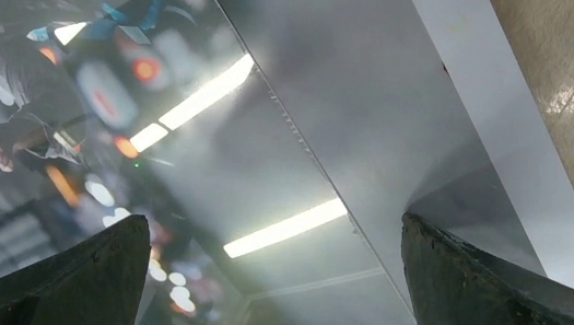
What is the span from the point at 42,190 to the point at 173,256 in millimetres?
65

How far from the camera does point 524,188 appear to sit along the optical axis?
136mm

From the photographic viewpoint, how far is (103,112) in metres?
0.170

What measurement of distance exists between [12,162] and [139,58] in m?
0.090

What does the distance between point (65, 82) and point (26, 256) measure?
11.1 centimetres

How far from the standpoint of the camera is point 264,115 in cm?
15.0

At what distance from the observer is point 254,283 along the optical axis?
0.192 meters

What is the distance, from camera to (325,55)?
0.134m

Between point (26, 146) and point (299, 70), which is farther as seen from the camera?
point (26, 146)

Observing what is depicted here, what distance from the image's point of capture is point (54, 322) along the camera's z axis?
8.5cm

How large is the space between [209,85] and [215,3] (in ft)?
0.087

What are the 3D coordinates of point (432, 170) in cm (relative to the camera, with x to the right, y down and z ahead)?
(4.3, 0.2, 14.2)

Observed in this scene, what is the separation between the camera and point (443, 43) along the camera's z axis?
0.122m

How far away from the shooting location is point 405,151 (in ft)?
0.464

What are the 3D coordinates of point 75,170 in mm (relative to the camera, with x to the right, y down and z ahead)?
(-85, 3, 190)

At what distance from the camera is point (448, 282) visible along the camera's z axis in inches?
4.25

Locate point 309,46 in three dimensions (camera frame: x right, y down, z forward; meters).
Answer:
(0.006, -0.033, 0.134)

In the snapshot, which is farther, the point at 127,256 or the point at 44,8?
the point at 44,8

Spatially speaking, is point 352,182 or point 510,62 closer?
point 510,62

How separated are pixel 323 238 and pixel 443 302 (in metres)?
0.062

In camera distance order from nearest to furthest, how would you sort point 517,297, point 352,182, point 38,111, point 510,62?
point 517,297 → point 510,62 → point 352,182 → point 38,111

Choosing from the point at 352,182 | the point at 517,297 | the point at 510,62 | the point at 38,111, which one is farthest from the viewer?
the point at 38,111

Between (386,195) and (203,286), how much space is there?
93mm
